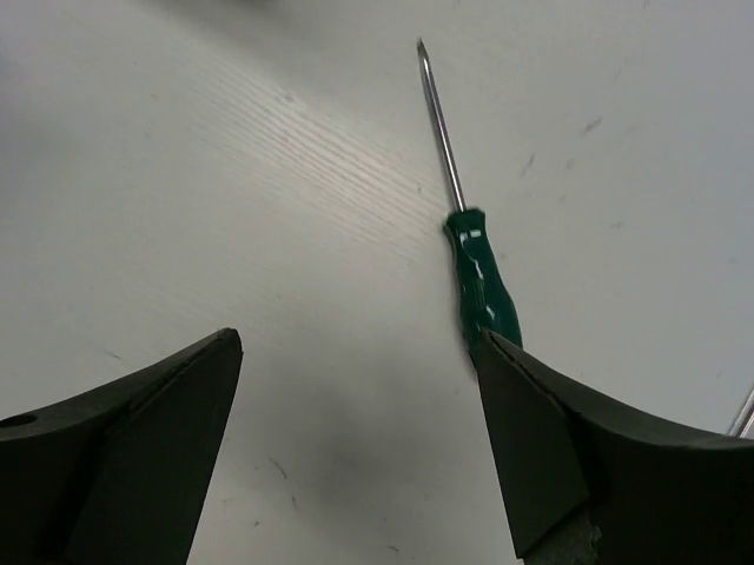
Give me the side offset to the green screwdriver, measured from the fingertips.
6 cm right

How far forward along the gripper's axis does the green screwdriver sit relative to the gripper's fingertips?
7 cm

